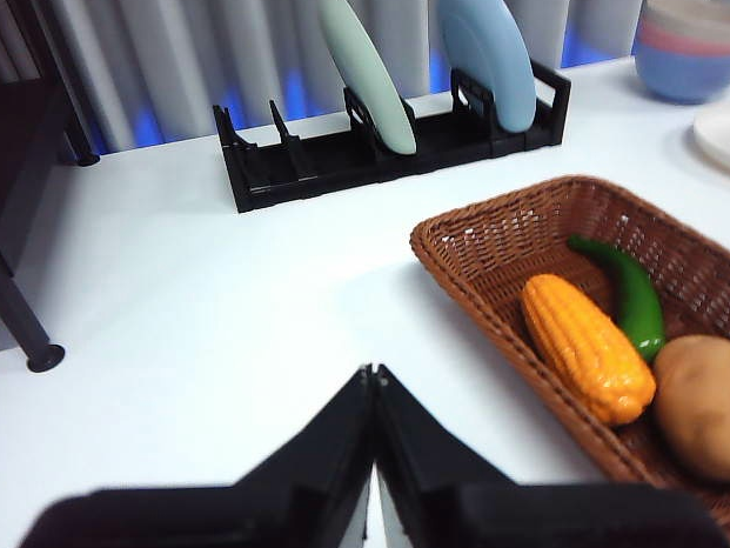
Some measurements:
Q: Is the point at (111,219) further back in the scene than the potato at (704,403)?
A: yep
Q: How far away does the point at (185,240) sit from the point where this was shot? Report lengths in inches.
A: approximately 22.1 in
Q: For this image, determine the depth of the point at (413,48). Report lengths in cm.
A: approximately 78.8 cm
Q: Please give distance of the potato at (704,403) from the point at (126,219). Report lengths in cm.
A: approximately 56.2 cm
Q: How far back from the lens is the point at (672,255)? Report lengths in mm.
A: approximately 412 mm
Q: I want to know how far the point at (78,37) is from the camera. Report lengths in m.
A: approximately 0.650 m
